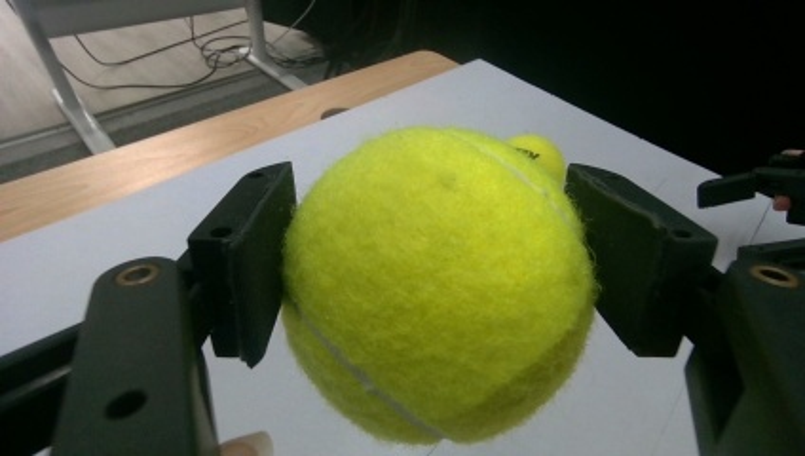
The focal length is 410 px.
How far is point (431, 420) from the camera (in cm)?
8.1
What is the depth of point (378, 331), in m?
0.078
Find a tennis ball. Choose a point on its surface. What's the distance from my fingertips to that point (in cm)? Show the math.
Where the fingertips would meet: pixel (420, 210), depth ≈ 10.8 cm
Tennis ball: pixel (437, 268), depth ≈ 7.6 cm
Forward = object depth - fingertip depth = 7.6 - 10.8 = -3.2 cm
Right of the fingertips ≈ 0.2 cm
Down from the fingertips ≈ 1.2 cm
Distance = √(forward² + right² + down²) = √((-3.2)² + 0.2² + 1.2²) = 3.4 cm
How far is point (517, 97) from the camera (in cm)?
54.0
